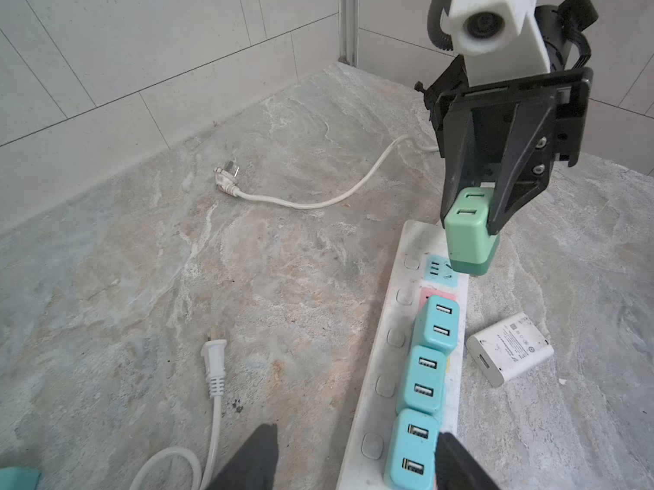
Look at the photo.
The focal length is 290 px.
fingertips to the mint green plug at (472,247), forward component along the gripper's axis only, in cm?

It's 11.1 centimeters.

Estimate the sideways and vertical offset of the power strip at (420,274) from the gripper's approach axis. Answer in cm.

Shift 6.4 centimeters right and 5.4 centimeters down.

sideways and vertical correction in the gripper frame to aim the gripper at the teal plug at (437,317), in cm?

You'd move 6.1 centimeters right and 4.5 centimeters down.

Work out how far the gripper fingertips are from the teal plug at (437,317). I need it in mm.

143 millimeters from the fingertips.

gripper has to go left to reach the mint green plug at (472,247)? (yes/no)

no

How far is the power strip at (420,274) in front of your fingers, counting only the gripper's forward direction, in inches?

Around 8.0 inches to go.

